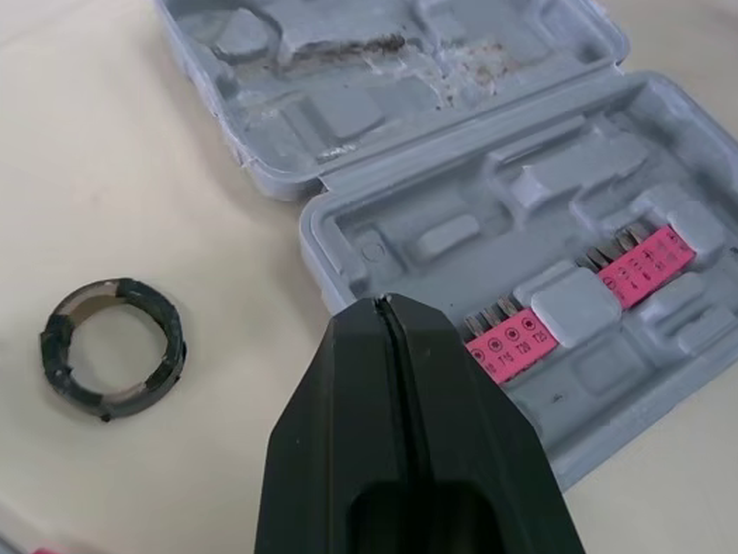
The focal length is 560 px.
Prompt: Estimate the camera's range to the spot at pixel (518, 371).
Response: About 18.8 cm from the camera.

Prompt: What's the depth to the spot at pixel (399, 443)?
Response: About 6.2 cm.

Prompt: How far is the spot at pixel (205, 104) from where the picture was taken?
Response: Its depth is about 23.1 cm.

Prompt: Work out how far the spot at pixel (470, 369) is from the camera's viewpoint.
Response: Depth: 7.3 cm.

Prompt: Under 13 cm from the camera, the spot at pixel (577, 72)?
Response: No.

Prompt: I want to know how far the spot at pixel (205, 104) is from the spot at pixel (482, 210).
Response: Around 12.4 cm.

